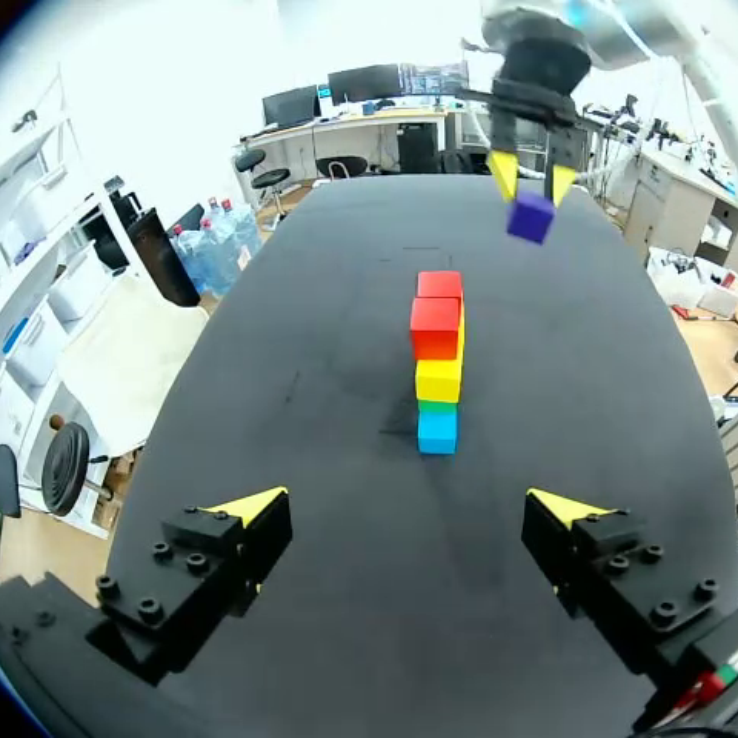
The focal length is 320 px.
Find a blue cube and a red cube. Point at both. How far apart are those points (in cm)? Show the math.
Blue cube: at (437, 426), depth ≈ 25.4 cm
Red cube: at (432, 314), depth ≈ 20.4 cm
Gap in the image plane ≈ 8.0 cm
Depth gap = 25.4 - 20.4 = 5.0 cm
Straight-line distance = √(gap in the image plane² + depth gap²) = √(8.0² + 5.0²) = 9.4 cm
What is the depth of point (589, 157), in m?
1.892
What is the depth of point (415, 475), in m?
0.262
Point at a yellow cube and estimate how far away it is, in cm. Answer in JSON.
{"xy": [437, 375], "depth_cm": 21.3}
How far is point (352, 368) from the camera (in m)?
0.336
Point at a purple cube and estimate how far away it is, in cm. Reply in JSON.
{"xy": [532, 211], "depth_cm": 19.6}
